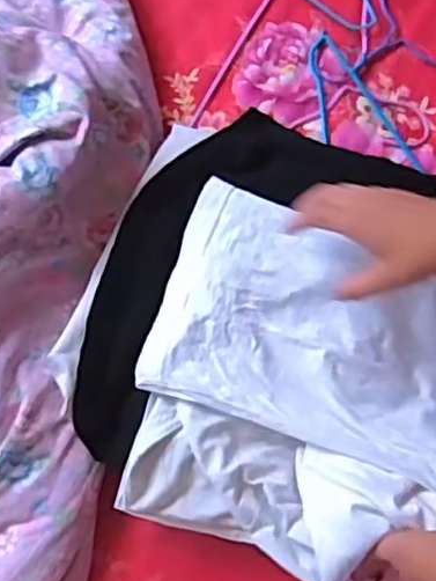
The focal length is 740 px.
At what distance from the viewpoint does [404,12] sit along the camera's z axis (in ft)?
2.657

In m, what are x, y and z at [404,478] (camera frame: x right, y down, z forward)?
(0.160, 0.159, 0.639)

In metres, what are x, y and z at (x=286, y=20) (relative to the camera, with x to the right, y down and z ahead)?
(0.078, -0.307, 0.819)

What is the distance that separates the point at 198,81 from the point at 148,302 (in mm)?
265

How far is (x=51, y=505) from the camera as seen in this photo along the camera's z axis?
69.9cm

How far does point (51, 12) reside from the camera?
2.543ft

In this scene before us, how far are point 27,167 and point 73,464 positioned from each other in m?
0.275

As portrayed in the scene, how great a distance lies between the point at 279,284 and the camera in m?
0.695

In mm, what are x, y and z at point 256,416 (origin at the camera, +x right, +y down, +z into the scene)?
(34, 109, 663)

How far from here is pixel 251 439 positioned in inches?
27.08

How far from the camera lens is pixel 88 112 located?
0.702m

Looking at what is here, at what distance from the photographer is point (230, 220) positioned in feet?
2.349

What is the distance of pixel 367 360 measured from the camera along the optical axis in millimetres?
696

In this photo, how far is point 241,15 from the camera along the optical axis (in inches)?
32.75
